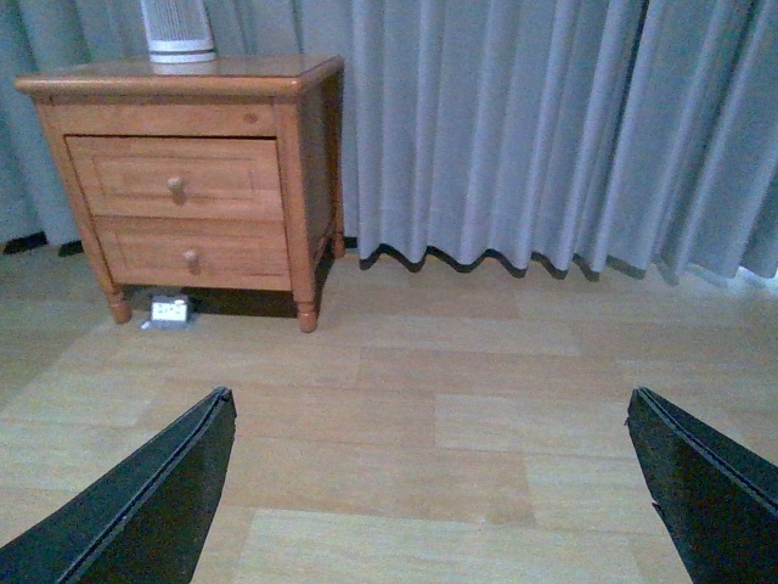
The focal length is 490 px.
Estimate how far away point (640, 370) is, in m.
0.94
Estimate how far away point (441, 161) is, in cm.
110.4
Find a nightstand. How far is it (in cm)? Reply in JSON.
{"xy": [198, 169], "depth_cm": 83.0}
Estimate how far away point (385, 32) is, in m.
0.97
